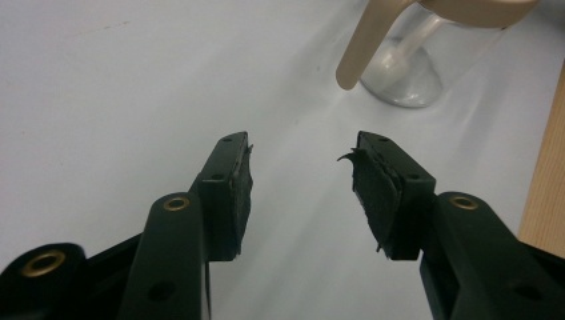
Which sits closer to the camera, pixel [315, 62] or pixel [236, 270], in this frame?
pixel [236, 270]
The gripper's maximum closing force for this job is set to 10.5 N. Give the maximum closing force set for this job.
10.5 N
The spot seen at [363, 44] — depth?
6.1 in
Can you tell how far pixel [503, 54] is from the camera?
10.4 in
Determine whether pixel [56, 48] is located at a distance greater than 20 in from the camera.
no
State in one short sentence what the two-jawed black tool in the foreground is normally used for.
It is used for gripping and holding objects.
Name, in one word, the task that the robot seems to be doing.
grasping
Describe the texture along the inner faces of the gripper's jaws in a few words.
rough, with frayed edges
